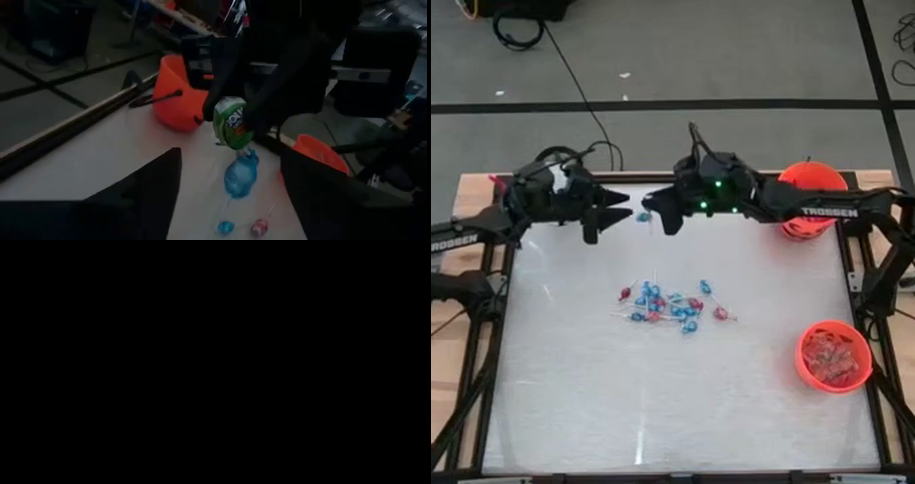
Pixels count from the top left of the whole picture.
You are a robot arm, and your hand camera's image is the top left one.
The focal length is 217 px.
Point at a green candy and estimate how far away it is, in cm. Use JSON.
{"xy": [233, 121], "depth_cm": 13.1}
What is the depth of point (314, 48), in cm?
14.7
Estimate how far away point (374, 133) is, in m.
5.00
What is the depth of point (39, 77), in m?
1.71
